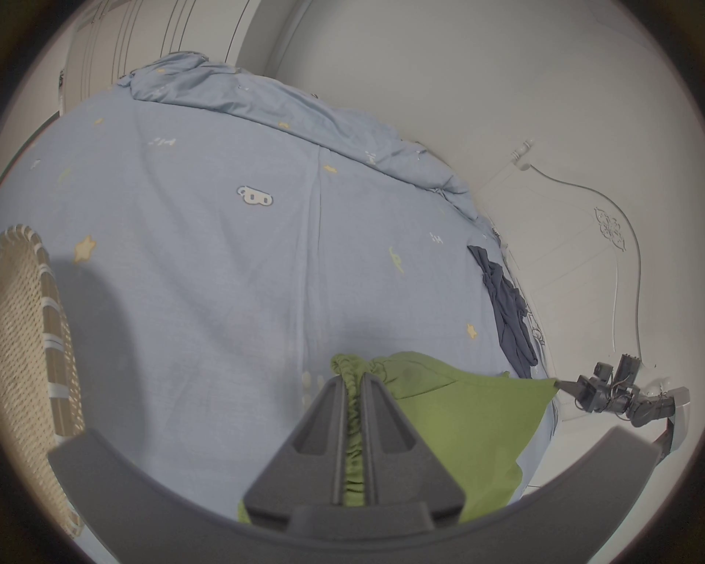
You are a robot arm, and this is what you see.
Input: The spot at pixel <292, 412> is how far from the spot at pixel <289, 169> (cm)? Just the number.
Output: 35.7
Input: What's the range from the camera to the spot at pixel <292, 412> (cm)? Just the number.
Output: 14.4
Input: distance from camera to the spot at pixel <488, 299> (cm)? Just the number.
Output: 46.7
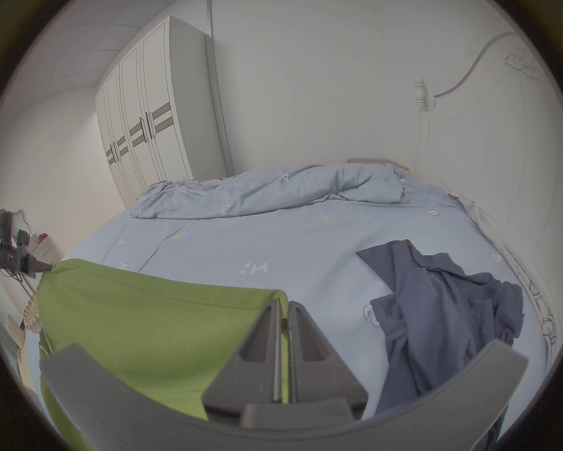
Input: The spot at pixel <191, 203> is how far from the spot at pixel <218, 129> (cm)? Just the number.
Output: 115.2
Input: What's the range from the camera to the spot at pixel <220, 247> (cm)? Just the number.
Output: 34.3
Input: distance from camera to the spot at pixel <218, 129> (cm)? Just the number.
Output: 128.2
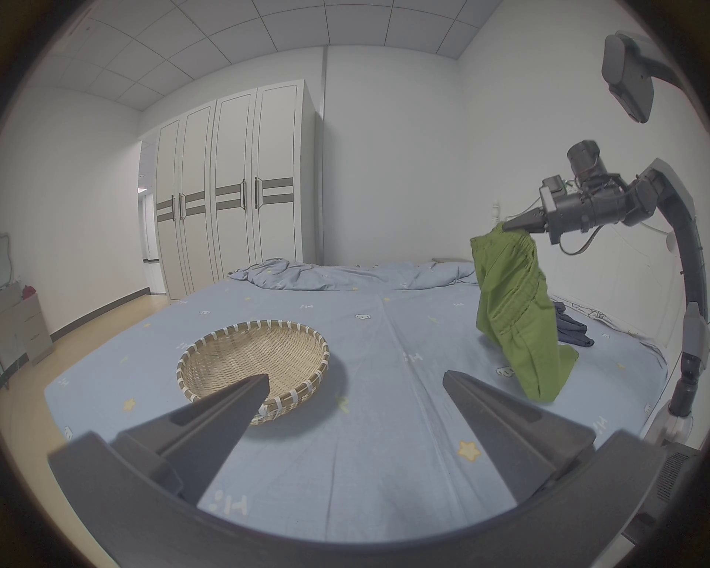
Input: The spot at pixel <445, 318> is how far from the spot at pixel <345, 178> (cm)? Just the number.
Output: 162.4
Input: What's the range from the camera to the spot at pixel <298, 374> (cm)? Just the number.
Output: 36.4
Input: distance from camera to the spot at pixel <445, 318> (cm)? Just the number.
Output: 61.6
